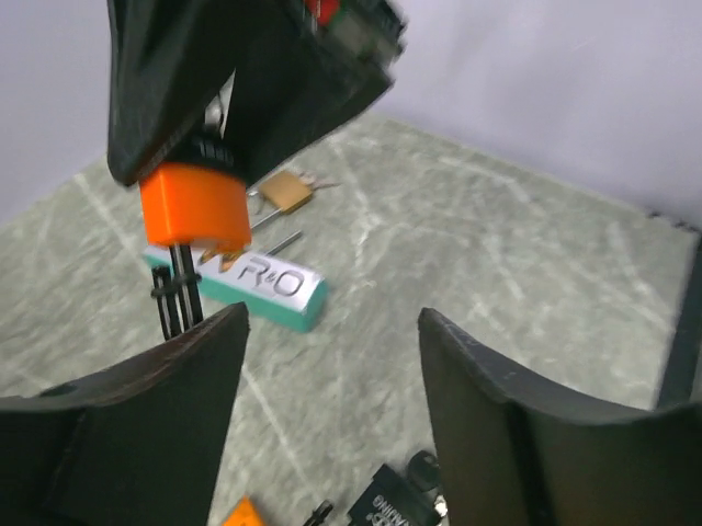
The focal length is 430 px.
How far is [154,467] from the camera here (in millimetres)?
81

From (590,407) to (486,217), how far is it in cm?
46.8

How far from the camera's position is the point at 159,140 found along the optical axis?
13.4 cm

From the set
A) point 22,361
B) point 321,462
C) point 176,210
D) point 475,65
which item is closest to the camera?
point 176,210

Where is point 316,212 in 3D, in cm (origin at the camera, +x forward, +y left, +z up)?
(52.1, 4.0, 6.5)

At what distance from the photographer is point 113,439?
6.7 centimetres

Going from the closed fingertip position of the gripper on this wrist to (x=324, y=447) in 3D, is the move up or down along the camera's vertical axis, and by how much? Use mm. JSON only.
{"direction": "down", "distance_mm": 137}

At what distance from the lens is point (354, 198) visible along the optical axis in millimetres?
533

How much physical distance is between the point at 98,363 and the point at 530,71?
1.892ft

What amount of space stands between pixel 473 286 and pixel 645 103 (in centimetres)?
28.2

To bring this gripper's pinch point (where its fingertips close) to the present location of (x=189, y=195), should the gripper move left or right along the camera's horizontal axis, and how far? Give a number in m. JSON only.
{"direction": "left", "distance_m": 0.050}

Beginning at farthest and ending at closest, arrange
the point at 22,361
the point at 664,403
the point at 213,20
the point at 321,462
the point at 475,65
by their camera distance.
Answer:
1. the point at 475,65
2. the point at 22,361
3. the point at 664,403
4. the point at 321,462
5. the point at 213,20

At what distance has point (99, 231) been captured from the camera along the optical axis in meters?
0.509

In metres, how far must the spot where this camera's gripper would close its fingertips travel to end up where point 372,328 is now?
0.284

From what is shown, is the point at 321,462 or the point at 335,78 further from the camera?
the point at 321,462

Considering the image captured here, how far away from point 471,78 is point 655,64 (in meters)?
0.202

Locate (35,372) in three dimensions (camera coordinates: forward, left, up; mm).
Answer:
(407, 301, -102)

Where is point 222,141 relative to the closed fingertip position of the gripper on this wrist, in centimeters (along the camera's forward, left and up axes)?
(1.5, 4.3, 6.5)

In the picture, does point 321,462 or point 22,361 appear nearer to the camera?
point 321,462

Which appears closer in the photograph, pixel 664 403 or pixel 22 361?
pixel 664 403

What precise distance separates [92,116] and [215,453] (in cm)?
59.2

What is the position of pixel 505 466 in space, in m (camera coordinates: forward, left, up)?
(0.067, -0.024, -0.031)

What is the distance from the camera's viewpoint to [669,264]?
0.465 metres

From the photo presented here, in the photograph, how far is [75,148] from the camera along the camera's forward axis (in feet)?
1.837

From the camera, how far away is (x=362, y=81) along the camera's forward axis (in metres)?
0.160

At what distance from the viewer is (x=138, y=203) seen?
536 mm

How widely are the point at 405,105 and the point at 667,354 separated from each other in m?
0.464
